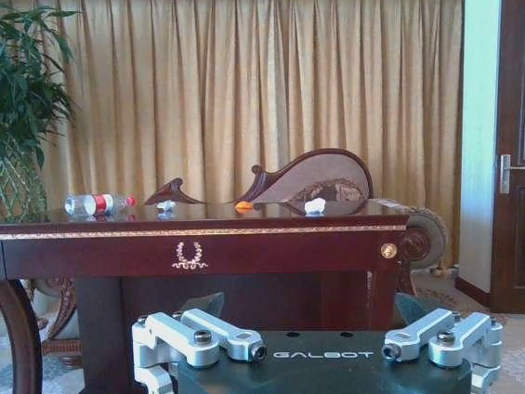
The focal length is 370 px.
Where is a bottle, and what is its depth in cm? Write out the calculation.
Pixel: (104, 203)
Opposite edges: (64, 205), (133, 205)
Span in pixels = 133 - 64 = 69 px
Actual span ~ 21.1 cm
Distance from the camera = focal length * actual span / span in pixels = 370 * 21.1 / 69 = 113.1 cm
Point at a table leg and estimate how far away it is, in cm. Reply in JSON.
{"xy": [19, 318], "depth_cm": 100.9}
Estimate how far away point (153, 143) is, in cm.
304.5
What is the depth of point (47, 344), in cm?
172.5
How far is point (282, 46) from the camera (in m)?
3.003
